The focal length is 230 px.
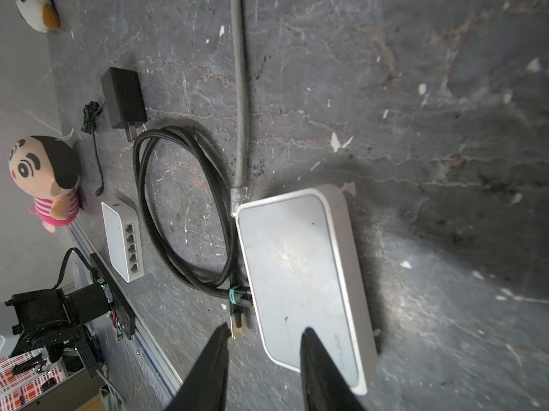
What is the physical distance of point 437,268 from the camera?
11.1 centimetres

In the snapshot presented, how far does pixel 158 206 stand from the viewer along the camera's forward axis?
0.882 feet

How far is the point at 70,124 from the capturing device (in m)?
0.417

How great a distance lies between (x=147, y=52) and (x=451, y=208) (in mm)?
270

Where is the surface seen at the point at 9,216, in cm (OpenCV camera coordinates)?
(-64.2, 2.6, 52.9)

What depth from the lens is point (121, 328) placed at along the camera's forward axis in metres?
0.443

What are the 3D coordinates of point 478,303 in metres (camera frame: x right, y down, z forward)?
(0.089, 0.040, 0.105)

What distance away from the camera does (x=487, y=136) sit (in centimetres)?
9.2

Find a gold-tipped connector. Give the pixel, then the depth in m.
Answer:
(236, 326), 0.195 m

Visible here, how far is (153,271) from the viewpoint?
31.6 cm

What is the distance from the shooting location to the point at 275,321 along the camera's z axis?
0.149m

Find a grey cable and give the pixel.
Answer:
(241, 106)

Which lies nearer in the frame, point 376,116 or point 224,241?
point 376,116

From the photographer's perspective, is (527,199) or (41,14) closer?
(527,199)

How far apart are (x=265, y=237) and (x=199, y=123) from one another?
114 millimetres

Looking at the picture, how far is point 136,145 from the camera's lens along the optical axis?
23.6cm

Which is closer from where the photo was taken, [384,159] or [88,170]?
[384,159]

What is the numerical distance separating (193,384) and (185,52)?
21.1 cm

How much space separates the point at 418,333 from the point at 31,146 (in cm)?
58.1
